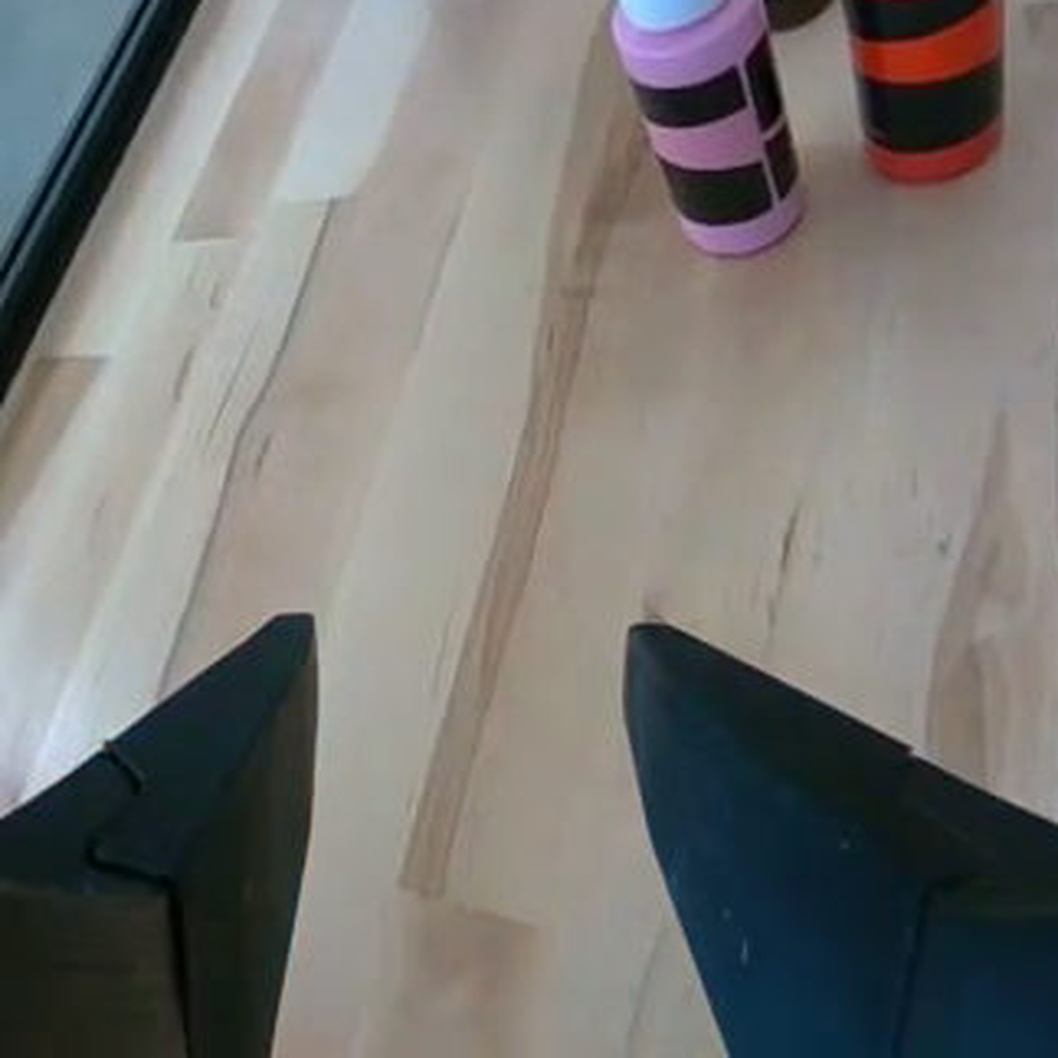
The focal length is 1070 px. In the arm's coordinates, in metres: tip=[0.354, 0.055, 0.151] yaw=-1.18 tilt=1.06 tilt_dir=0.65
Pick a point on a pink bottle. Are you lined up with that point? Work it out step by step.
Pink bottle: pixel (689, 11)
Where the gripper would land if it went straight down: (725, 965)
Error right in the picture ~ 0.044 m, ignoring height (the point only appears left of the landing spot because of the viewpoint)
Error up in the picture ~ 0.171 m
Picture right, in the arm's axes = (cos(yaw), sin(yaw)) = (cos(-1.18), sin(-1.18)) = (0.381, -0.925)
Picture up, in the arm's axes = (-sin(yaw), cos(yaw)) = (0.925, 0.381)
Move = error right * picture right + error up * picture up = 0.044 * (0.381, -0.925) + 0.171 * (0.925, 0.381) = (0.175, 0.024) m
New position = tip + move = (0.354, 0.055) + (0.175, 0.024) = (0.529, 0.079) m
Length of the move = sqrt(0.175**2 + 0.024**2) = 0.177 m
Lined up (within 0.02 m)? 0.177 >= 0.02, so no
